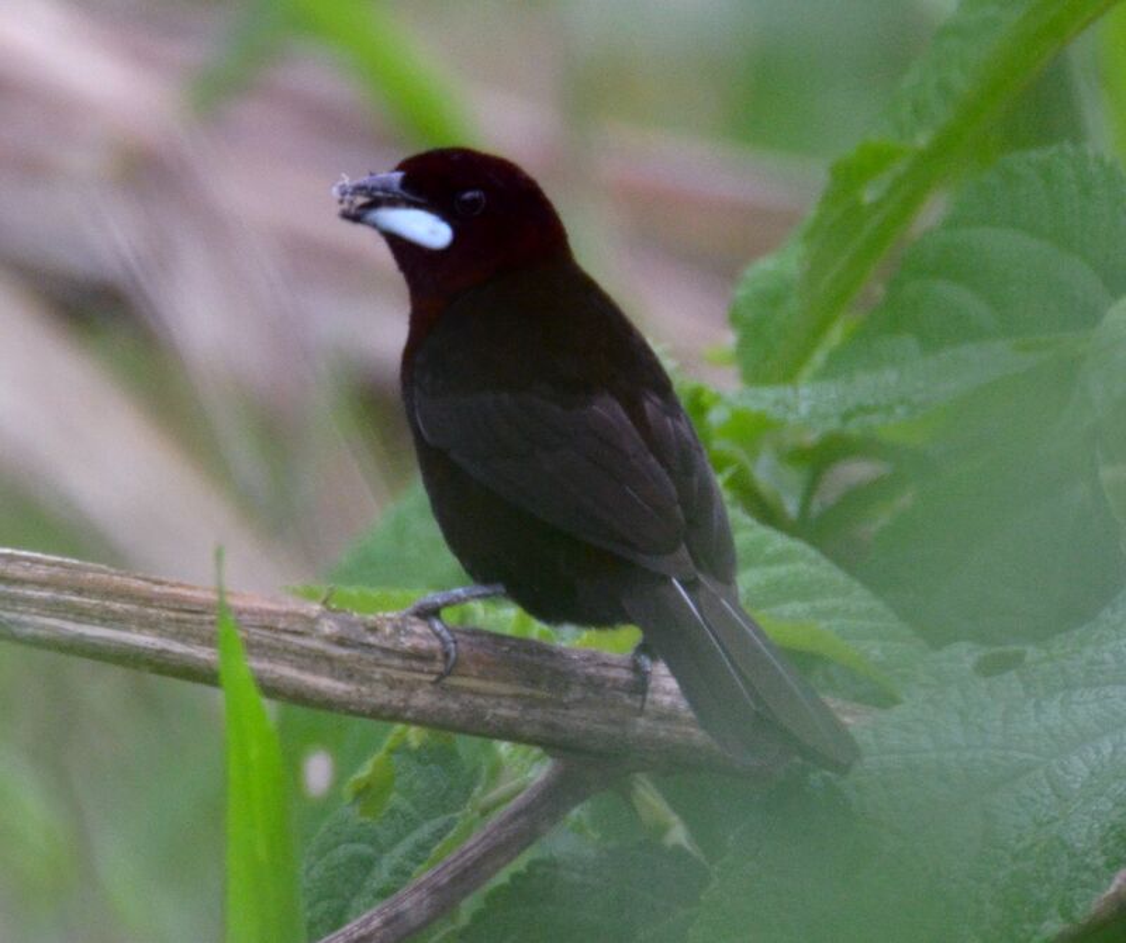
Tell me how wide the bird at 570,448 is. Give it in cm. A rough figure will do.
roughly 7 cm
